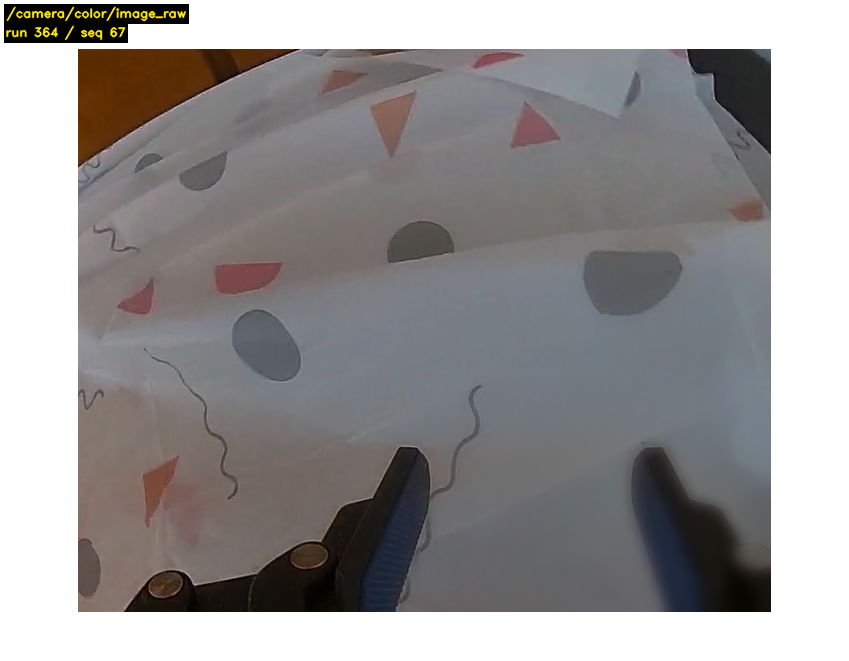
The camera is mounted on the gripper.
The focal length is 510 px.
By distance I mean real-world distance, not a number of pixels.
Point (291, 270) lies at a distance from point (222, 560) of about 0.136 m.
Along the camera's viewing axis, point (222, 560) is 0.183 m out.
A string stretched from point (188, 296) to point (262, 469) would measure 0.102 m.
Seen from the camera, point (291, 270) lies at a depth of 0.239 m.
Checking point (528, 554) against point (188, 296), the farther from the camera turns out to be point (188, 296).
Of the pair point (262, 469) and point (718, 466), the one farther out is point (262, 469).
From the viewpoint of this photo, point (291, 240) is 0.245 m away.
